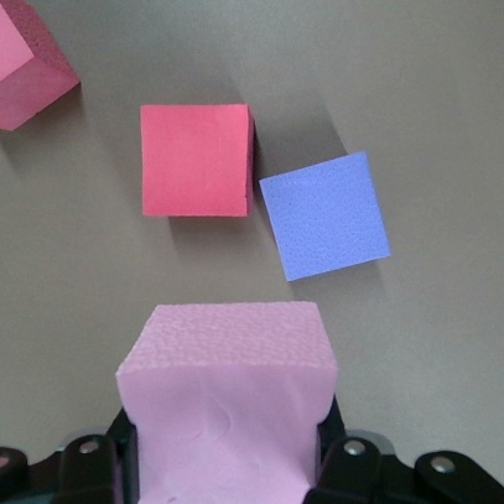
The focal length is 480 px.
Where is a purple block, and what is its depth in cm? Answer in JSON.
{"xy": [325, 214], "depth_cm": 26.8}
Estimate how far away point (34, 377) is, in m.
0.349
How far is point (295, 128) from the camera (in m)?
0.322
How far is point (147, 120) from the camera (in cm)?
26.5
